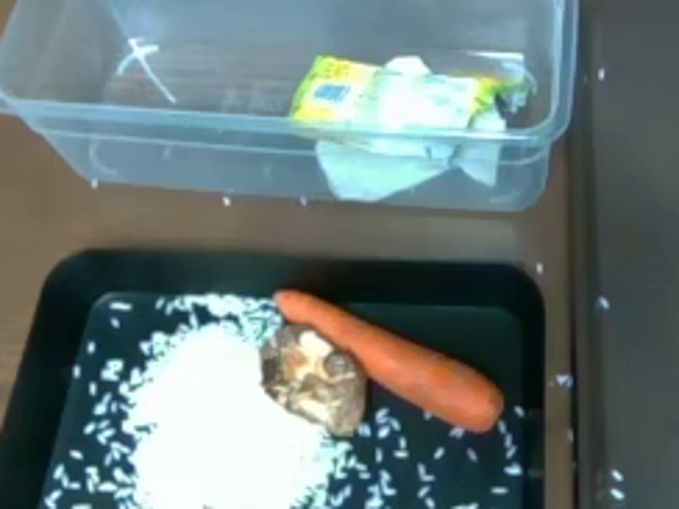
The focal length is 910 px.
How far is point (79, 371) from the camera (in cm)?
50.2
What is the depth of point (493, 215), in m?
0.525
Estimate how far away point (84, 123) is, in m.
0.494
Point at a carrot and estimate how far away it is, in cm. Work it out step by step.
Pixel: (418, 374)
Edge pixels: (280, 305), (499, 414)
Span in the image = sqrt((499 - 280)^2 + (414 - 305)^2) = 245 px
True span ≈ 13.0 cm
Distance = focal length * true span / span in the image = 910 * 13.0 / 245 = 48.3 cm
